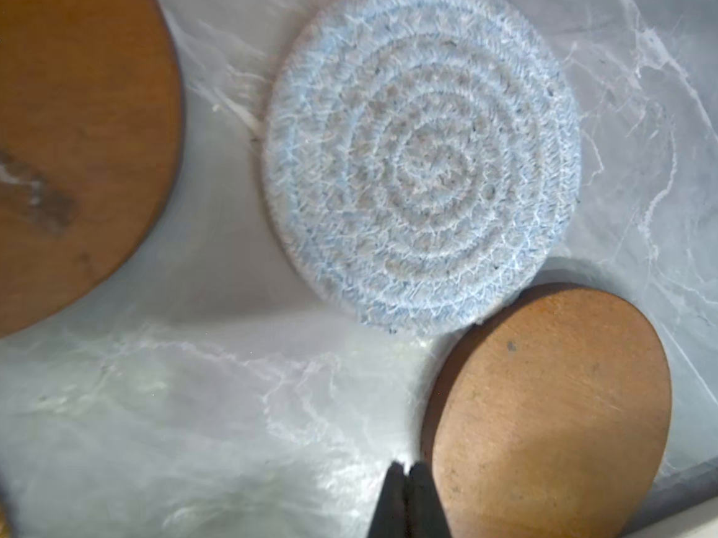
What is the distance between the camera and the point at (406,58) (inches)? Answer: Maybe 4.7in.
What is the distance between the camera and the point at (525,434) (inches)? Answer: Maybe 5.8in.
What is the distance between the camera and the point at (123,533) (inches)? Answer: Maybe 5.1in.
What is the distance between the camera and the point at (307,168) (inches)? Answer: Maybe 4.6in.
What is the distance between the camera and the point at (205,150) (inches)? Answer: Maybe 4.6in.
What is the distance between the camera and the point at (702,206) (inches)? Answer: Maybe 6.5in.
